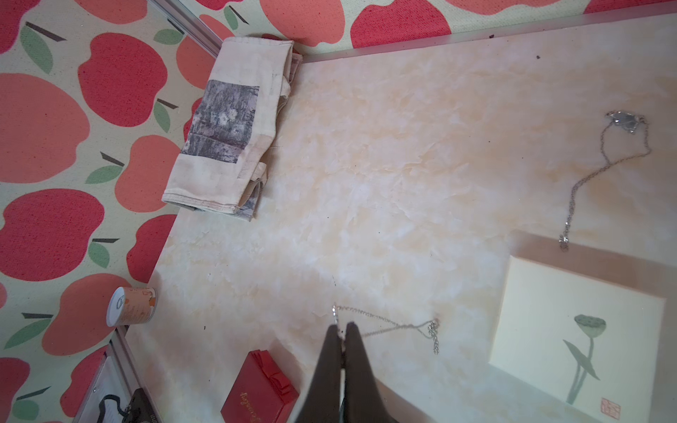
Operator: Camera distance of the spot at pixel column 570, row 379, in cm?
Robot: 17.3 cm
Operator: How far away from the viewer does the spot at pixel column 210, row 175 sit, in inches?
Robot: 17.8 in
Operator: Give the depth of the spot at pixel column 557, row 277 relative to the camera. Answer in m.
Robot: 0.191 m
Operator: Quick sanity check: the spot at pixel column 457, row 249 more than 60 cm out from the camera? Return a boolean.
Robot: False
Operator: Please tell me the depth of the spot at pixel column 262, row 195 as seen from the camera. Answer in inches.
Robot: 18.1 in
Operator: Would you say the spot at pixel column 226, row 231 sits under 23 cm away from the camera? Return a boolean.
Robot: False
